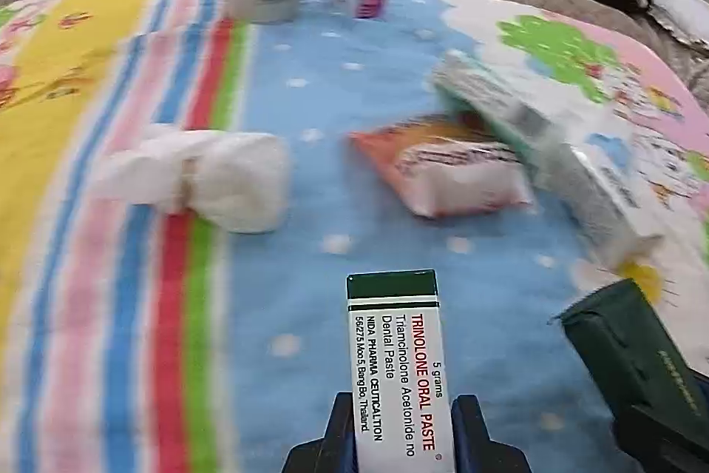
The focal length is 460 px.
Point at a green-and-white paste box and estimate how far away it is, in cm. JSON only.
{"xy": [401, 400], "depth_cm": 10.4}
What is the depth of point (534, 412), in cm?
17.7
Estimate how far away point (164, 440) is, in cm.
13.9
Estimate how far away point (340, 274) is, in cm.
19.0
